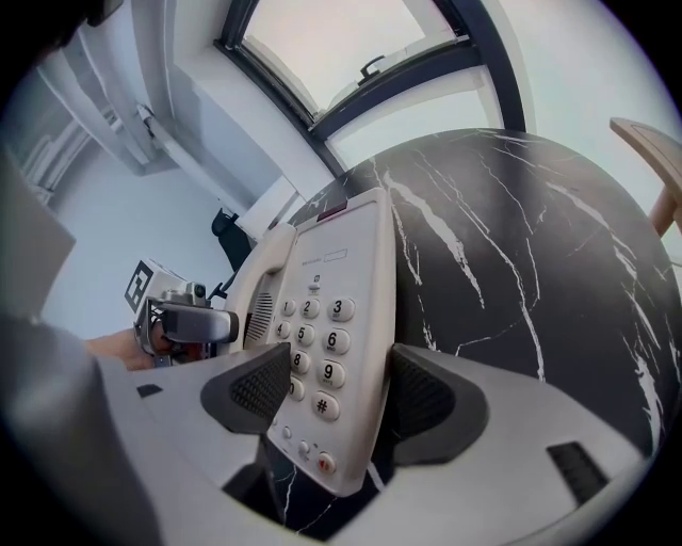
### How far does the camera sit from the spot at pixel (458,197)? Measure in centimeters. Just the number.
15.5

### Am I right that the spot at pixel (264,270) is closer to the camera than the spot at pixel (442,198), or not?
yes

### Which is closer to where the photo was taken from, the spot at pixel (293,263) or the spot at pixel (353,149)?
spot at pixel (293,263)

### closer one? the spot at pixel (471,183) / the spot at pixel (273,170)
spot at pixel (471,183)

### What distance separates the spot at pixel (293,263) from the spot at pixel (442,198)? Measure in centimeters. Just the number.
18.7

